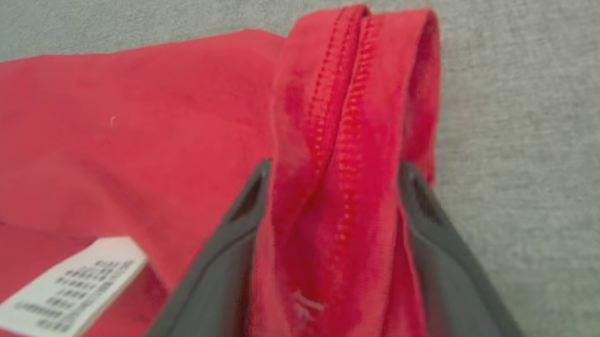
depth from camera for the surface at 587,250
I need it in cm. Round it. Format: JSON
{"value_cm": 8}
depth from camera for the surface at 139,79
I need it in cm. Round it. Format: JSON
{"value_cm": 15}
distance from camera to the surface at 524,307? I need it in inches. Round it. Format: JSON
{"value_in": 3}
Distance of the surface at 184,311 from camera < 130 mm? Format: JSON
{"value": true}
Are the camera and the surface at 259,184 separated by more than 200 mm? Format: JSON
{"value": false}
